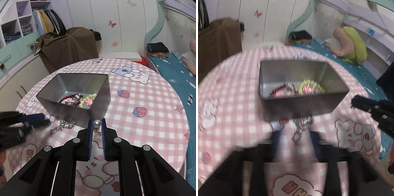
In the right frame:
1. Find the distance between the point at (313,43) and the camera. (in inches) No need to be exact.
54 in
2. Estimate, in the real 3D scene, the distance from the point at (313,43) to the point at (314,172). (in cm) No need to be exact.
166 cm
